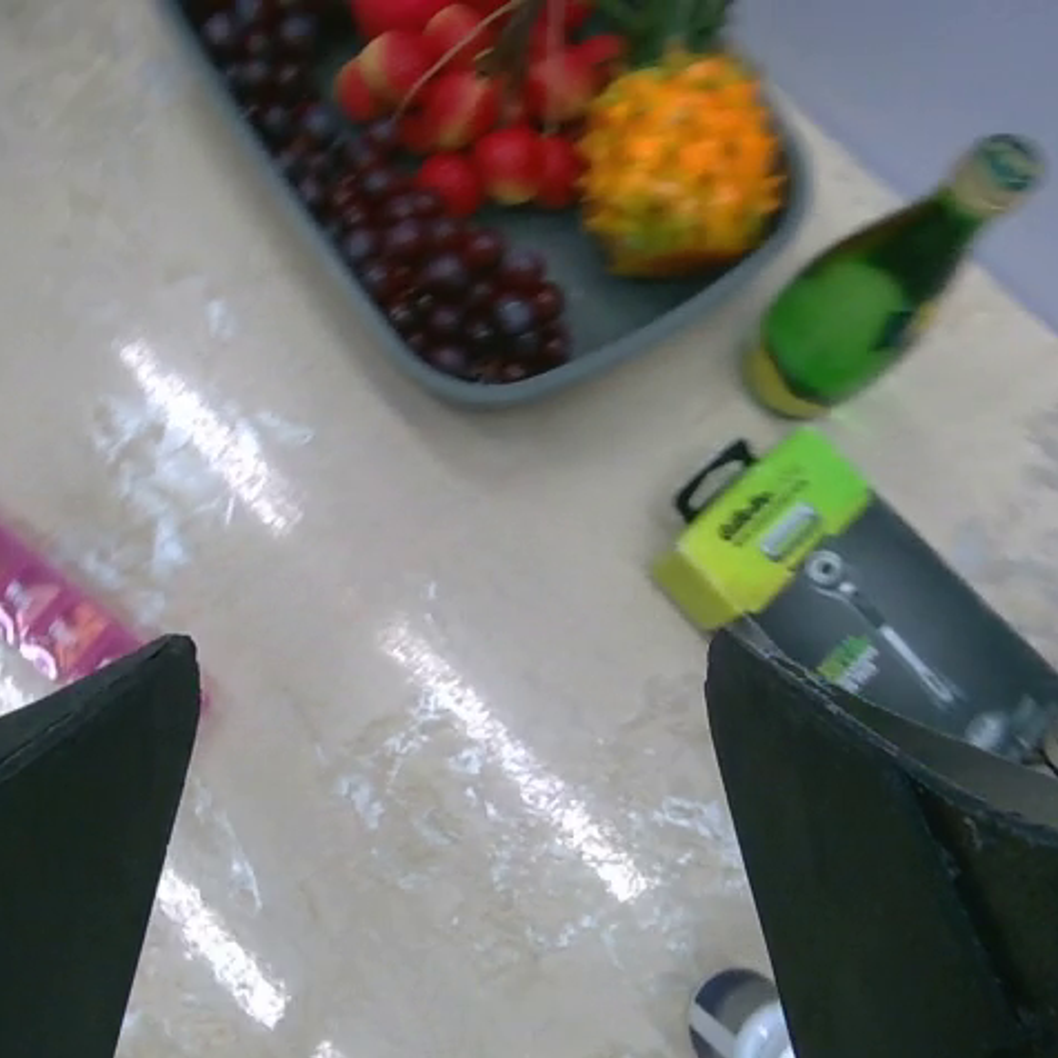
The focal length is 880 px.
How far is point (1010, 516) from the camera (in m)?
0.489
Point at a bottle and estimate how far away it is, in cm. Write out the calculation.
Location: (856, 305)
Opposite edges: (762, 401), (1023, 140)
Span in the image = sqrt((1023 - 762)^2 + (401 - 140)^2) = 369 px
True span: about 17.6 cm
Distance = focal length * true span / span in the image = 880 * 17.6 / 369 = 42.0 cm
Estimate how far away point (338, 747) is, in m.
0.434
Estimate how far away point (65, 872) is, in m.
0.099
